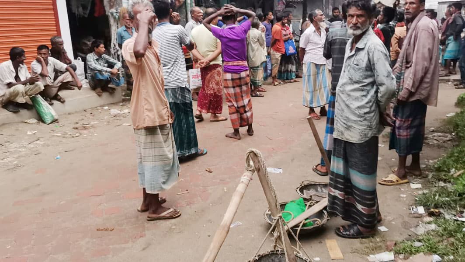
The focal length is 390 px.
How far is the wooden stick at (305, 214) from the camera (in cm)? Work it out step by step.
Endpoints: (285, 228), (327, 200)
Real size ≈ 43.6 cm
Apparent size = √((327 − 285)² + (228 − 200)²) = 50 px
Depth = focal length × real size ÷ apparent size = 390 × 43.6 ÷ 50 = 340.1 cm
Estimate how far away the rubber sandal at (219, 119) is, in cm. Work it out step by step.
Endpoints: (209, 119), (227, 117)
Real size ≈ 32.3 cm
Apparent size = √((227 − 209)² + (119 − 117)²) = 18 px
Depth = focal length × real size ÷ apparent size = 390 × 32.3 ÷ 18 = 699.8 cm
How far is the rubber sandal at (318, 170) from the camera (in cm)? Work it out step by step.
Endpoints: (313, 166), (328, 174)
Real size ≈ 20.1 cm
Apparent size = √((328 − 313)² + (174 − 166)²) = 17 px
Depth = focal length × real size ÷ apparent size = 390 × 20.1 ÷ 17 = 461.1 cm
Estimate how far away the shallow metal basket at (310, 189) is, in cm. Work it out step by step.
Endpoints: (295, 189), (327, 191)
Real size ≈ 33.4 cm
Apparent size = √((327 − 295)² + (191 − 189)²) = 32 px
Depth = focal length × real size ÷ apparent size = 390 × 33.4 ÷ 32 = 407.1 cm
